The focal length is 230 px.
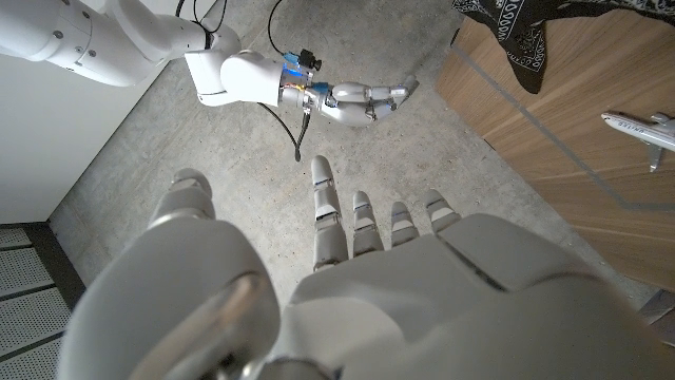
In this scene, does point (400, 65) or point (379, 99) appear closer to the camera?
point (379, 99)

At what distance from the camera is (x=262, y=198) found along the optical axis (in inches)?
34.97

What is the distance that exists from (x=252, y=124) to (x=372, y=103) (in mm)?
615

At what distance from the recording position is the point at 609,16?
297 mm

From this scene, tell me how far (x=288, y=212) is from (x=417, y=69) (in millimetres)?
642

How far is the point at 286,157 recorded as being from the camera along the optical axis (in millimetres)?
877

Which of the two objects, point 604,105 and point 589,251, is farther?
point 589,251

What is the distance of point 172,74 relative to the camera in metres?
0.985

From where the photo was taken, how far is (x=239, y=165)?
91.1 cm

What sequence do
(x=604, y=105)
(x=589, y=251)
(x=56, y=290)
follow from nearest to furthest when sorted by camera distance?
1. (x=604, y=105)
2. (x=589, y=251)
3. (x=56, y=290)

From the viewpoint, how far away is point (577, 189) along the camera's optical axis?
0.554 metres

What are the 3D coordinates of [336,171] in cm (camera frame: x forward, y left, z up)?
(83.7, -1.5, 8.1)

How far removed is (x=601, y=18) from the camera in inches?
11.99

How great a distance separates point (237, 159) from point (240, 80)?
539 millimetres

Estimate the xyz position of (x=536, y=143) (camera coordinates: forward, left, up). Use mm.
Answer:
(561, -487, 117)

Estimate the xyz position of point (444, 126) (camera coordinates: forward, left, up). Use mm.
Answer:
(770, -367, 211)

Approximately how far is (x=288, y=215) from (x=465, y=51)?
681 mm

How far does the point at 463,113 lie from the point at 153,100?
3.950 ft

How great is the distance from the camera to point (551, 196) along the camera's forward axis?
66.3 cm

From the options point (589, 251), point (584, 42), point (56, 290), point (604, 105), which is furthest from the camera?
point (56, 290)

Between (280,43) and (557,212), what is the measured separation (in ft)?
3.493

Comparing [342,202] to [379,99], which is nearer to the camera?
[379,99]

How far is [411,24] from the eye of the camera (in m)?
0.808
